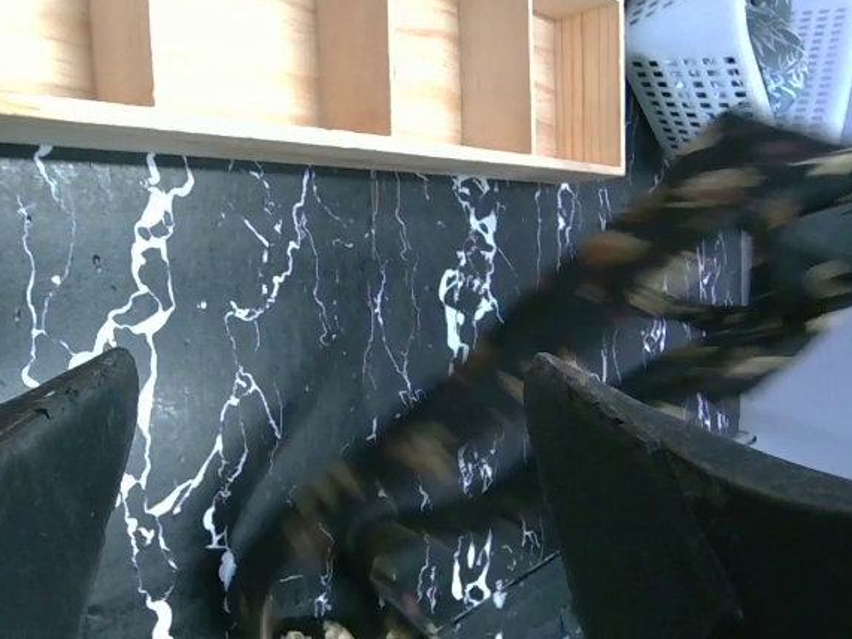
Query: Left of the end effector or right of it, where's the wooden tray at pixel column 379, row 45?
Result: My answer: right.
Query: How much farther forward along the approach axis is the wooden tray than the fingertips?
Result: Roughly 17.3 centimetres ahead of the tips.
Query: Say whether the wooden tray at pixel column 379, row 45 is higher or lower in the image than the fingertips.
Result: In the image, the wooden tray at pixel column 379, row 45 appears higher than the fingertips.
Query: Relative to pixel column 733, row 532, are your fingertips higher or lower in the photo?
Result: The fingertips are higher in the photo.
